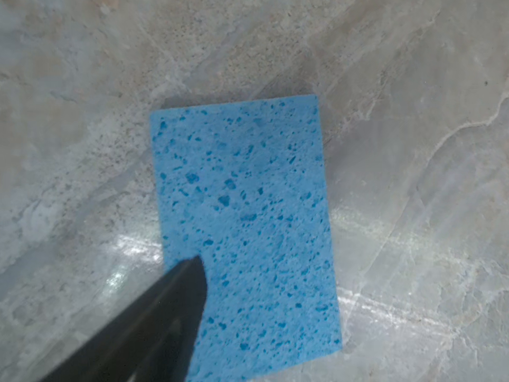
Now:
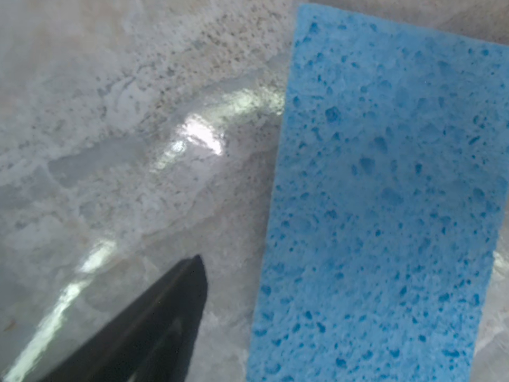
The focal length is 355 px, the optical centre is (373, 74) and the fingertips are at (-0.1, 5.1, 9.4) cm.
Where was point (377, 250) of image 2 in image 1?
[248, 255]
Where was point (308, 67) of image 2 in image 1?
[165, 151]
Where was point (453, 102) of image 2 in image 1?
[271, 141]
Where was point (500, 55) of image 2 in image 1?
[293, 102]
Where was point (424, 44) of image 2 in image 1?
[241, 111]
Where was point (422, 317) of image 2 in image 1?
[294, 290]
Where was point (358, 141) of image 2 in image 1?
[213, 187]
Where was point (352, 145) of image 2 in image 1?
[210, 191]
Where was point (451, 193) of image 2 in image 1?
[288, 199]
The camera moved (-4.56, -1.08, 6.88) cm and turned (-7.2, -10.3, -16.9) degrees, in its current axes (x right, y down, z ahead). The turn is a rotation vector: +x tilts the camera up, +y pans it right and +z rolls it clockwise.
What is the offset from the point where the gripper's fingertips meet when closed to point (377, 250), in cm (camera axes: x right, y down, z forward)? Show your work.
Match in image 1: (248, 255)
Lens distortion: small
With the camera's turn undone = (248, 255) rotated by (7.2, 10.3, 16.9) degrees = (284, 164)
Shift in x = 284 - 377 = -93 px
Pixels from centre = 284 - 373 = -89 px
Depth = (focal length * move right - pixels from centre * move ahead) / shift = (355 * (-4.56) - (-89) * 6.88) / (-93) = (-1618.8 - (-612.32)) / (-93) = -1006.48 / (-93) = 10.8 cm
Right of the camera: about 0.1 cm
Down from the camera: about 5.0 cm
From the fingertips = (right, down, depth) - fingertips = (0.1, 5.0, 10.8) - (-0.1, 5.1, 9.4) = (0.2, -0.1, 1.4) cm
Would closing now pinch that exact spot? maybe
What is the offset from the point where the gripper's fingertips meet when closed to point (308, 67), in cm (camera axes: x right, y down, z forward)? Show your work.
Match in image 1: (165, 151)
Lens distortion: small
With the camera's turn undone = (165, 151) rotated by (7.2, 10.3, 16.9) degrees = (238, 53)
Shift in x = 238 - 308 = -70 px
Pixels from centre = 238 - 373 = -135 px
Depth = (focal length * move right - pixels from centre * move ahead) / shift = (355 * (-4.56) - (-135) * 6.88) / (-70) = (-1618.8 - (-928.8)) / (-70) = -690 / (-70) = 9.9 cm
Right of the camera = (x - centre x) * depth / focal length = (308 - 373) * 9.9 / 355 = -1.8 cm
Down from the camera = (y - centre y) * depth / focal length = (67 - 74) * 9.9 / 355 = -0.2 cm
From the fingertips = (right, down, depth) - fingertips = (-1.8, -0.2, 9.9) - (-0.1, 5.1, 9.4) = (-1.7, -5.3, 0.5) cm
Would closing now pinch that exact spot? no
